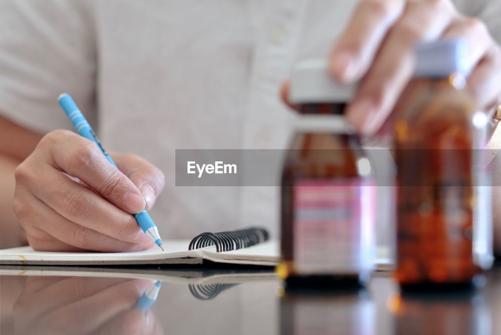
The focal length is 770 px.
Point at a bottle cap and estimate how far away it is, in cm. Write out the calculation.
Position in the image: (317, 84)
Edges: (291, 76), (353, 95)
Apparent span = √((353 − 291)² + (95 − 76)²) = 65 px
Actual span ≈ 2.9 cm
Depth = focal length × actual span ÷ apparent span = 770 × 2.9 ÷ 65 = 34.4 cm
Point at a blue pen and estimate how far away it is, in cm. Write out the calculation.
Position in the image: (92, 137)
Edges: (62, 95), (163, 248)
Apparent span = √((163 − 62)² + (248 − 95)²) = 183 px
Actual span ≈ 13.7 cm
Depth = focal length × actual span ÷ apparent span = 770 × 13.7 ÷ 183 = 57.6 cm
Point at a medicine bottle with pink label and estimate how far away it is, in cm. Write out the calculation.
Position in the image: (325, 187)
Edges: (317, 59), (329, 286)
Apparent span = √((329 − 317)² + (286 − 59)²) = 227 px
Actual span ≈ 10.3 cm
Depth = focal length × actual span ÷ apparent span = 770 × 10.3 ÷ 227 = 34.9 cm
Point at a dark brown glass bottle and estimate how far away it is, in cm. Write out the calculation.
Position in the image: (441, 175)
Edges: (437, 43), (445, 284)
Apparent span = √((445 − 437)² + (284 − 43)²) = 241 px
Actual span ≈ 10.6 cm
Depth = focal length × actual span ÷ apparent span = 770 × 10.6 ÷ 241 = 33.9 cm
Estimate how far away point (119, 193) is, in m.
0.511
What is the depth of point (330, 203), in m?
0.346
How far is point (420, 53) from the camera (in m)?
0.340
